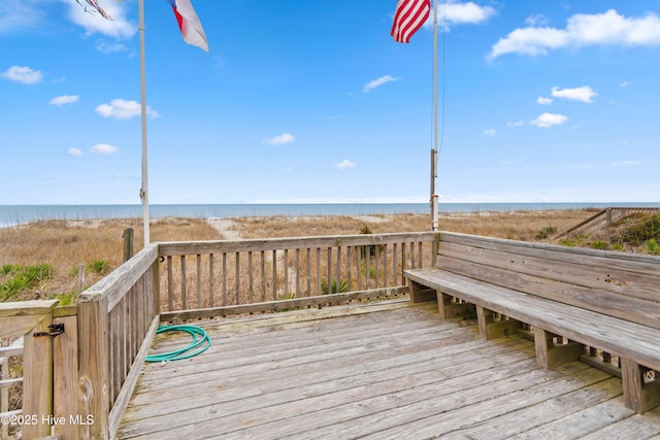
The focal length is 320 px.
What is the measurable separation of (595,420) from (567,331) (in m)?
0.59

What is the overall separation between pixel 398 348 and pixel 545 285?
1528 mm

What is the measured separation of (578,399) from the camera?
207cm

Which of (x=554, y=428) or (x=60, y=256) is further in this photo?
(x=60, y=256)

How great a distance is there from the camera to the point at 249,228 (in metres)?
18.6

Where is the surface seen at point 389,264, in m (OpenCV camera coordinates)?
(1.57, 1.17, 8.51)

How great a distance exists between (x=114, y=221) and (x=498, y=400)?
27.5 meters

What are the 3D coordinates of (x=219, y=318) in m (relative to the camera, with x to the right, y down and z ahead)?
(-1.44, 1.28, 4.17)

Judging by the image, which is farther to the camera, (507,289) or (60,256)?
(60,256)

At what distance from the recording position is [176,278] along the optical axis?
6887 millimetres

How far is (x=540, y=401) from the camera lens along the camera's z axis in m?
2.06

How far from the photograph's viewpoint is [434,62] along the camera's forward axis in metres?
4.62

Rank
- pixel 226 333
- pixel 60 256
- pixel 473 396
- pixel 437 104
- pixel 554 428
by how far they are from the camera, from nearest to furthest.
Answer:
pixel 554 428
pixel 473 396
pixel 226 333
pixel 437 104
pixel 60 256

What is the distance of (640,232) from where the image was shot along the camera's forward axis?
9.44 meters

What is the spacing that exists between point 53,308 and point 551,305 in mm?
3473

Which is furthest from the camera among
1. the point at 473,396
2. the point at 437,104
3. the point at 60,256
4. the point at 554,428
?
the point at 60,256

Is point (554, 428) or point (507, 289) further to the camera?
point (507, 289)

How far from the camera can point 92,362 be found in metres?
1.48

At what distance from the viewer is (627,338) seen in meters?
2.05

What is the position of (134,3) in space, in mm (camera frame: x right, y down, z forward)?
(-2412, -2673, 3971)

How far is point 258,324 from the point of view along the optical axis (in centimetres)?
359

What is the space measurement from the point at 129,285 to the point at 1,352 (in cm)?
65

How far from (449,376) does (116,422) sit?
2.16 metres
